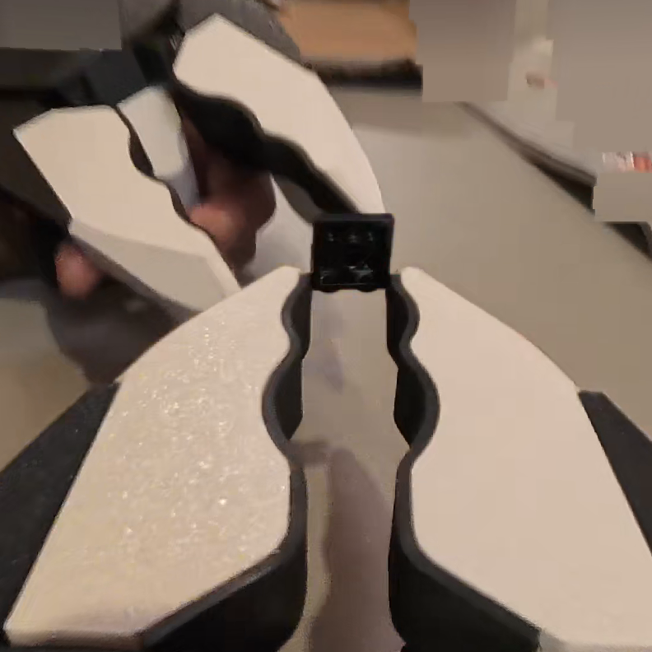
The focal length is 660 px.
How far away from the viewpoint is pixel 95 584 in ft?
0.226

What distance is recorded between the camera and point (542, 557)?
0.071 m

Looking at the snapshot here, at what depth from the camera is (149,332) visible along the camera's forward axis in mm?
288

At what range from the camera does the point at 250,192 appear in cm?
24.2

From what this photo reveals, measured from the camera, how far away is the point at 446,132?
36.6cm

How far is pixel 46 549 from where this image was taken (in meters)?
0.073

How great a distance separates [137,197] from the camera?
17.2 centimetres

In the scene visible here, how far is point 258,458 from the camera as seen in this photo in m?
0.084
